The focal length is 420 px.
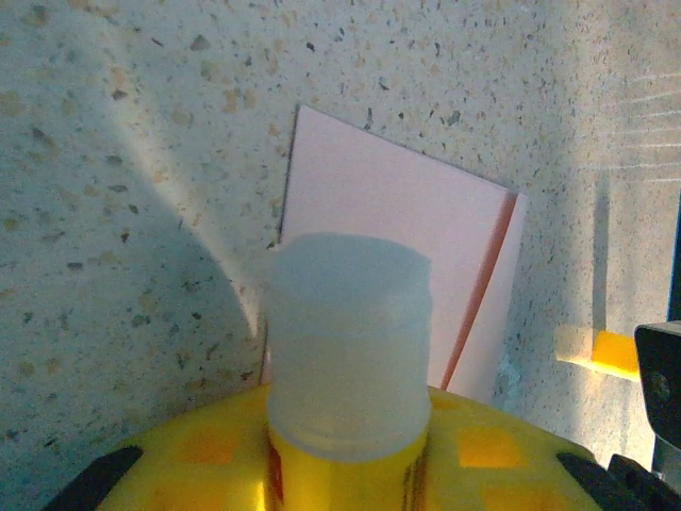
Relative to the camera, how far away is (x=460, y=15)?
0.125m

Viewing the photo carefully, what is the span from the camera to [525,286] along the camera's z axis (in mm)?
178

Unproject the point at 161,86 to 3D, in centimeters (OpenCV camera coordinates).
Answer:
(-3.1, -2.9, 7.0)

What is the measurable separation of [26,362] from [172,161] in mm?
39

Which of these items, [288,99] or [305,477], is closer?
[305,477]

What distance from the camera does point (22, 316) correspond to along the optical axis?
61mm

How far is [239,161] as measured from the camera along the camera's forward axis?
82mm

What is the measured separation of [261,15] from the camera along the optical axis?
0.081 m

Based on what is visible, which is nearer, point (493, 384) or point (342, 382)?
point (342, 382)

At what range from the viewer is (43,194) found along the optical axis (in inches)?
2.39

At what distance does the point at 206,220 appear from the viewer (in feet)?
0.257

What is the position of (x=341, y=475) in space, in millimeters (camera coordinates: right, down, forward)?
(0, 34, 63)

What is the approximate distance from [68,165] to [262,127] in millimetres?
36

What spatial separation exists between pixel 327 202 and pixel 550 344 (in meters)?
0.165

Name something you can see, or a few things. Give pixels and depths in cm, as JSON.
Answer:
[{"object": "envelope", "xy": [399, 219], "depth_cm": 11.6}, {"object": "yellow glue stick", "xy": [346, 425], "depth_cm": 6.2}]

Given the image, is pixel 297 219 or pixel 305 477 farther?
pixel 297 219

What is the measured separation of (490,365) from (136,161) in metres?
0.147

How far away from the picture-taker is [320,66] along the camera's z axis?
0.302ft
